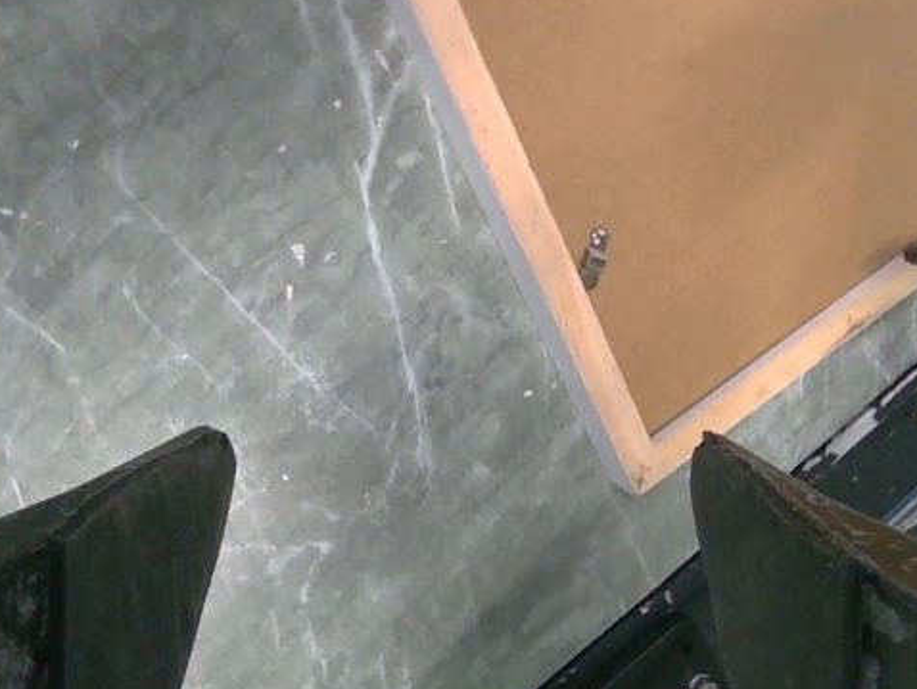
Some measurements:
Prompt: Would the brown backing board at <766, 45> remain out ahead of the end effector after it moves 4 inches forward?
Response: Yep

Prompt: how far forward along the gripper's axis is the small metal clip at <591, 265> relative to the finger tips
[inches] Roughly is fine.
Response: About 5 inches

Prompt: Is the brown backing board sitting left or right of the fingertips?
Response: Right

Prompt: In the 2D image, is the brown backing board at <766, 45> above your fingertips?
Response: Yep

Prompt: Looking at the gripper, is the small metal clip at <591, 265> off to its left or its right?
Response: Right

